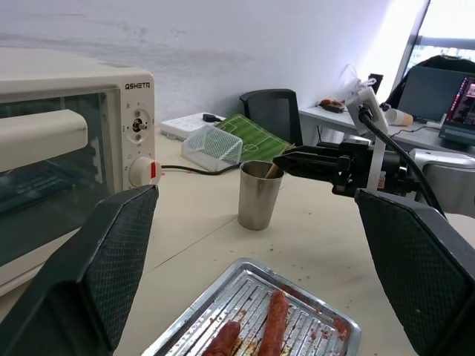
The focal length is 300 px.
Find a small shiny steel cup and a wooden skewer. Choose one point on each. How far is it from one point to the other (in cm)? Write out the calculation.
Small shiny steel cup: at (257, 192), depth ≈ 38.8 cm
Wooden skewer: at (272, 170), depth ≈ 39.9 cm
Offset across the image ≈ 3.5 cm
Depth offset = 39.9 − 38.8 = 1.1 cm
Total distance = √(offset across the image² + depth offset²) = √(3.5² + 1.1²) = 3.7 cm
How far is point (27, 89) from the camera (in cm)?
21.1
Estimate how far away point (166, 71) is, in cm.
76.4
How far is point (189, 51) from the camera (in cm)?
80.1
